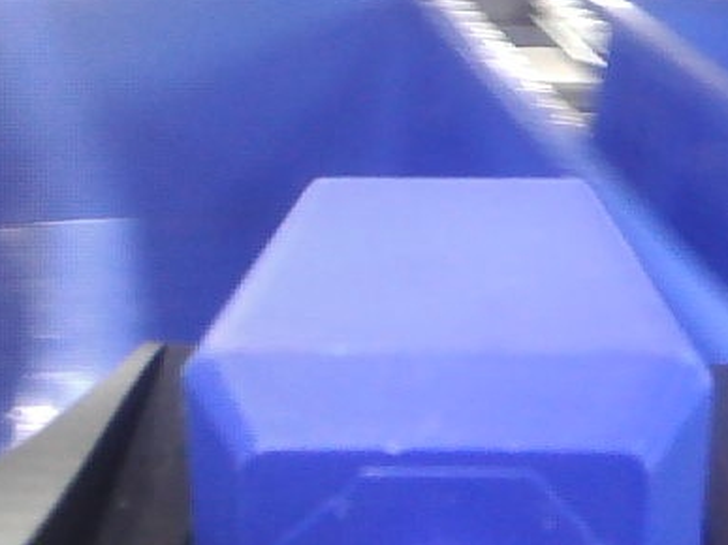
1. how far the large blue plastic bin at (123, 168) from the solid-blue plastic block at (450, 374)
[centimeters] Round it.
I get 58 cm.
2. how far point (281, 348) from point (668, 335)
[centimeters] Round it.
I get 3 cm.
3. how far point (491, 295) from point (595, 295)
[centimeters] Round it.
I get 1 cm.
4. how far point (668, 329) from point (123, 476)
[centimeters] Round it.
I get 6 cm.
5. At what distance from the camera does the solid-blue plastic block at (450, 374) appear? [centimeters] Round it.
Estimated at 8 cm.
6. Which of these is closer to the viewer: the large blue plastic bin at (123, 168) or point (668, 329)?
Pretty sure it's point (668, 329).
